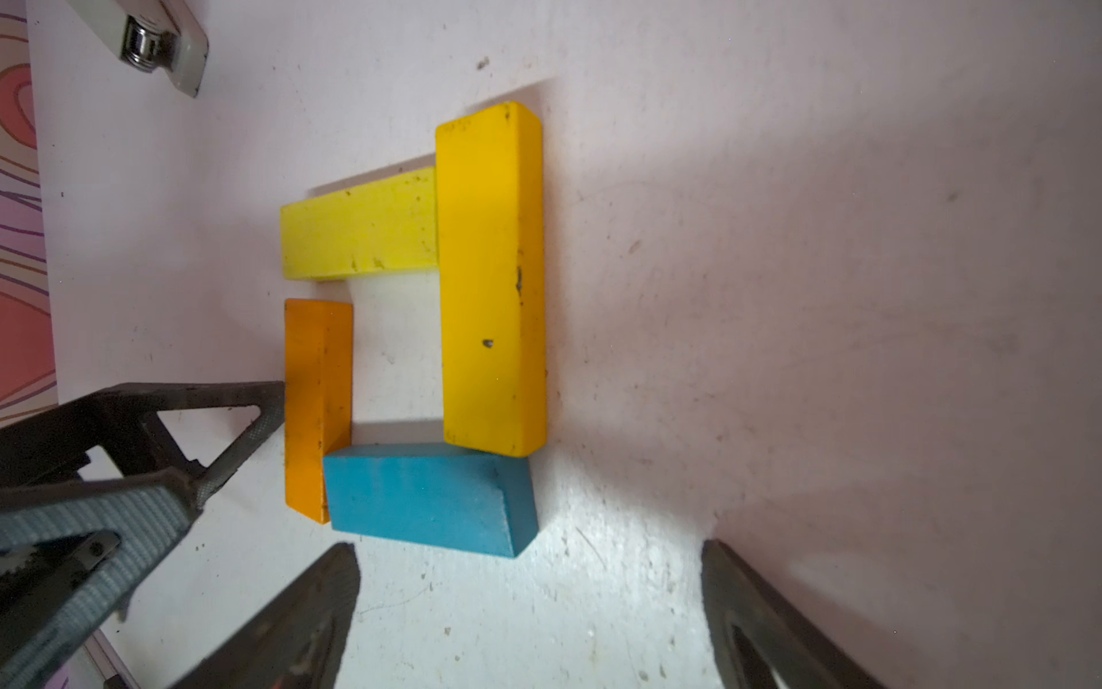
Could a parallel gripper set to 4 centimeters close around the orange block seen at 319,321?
yes
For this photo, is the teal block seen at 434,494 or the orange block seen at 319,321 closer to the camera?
the teal block
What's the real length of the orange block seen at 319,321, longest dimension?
approx. 8.6 centimeters
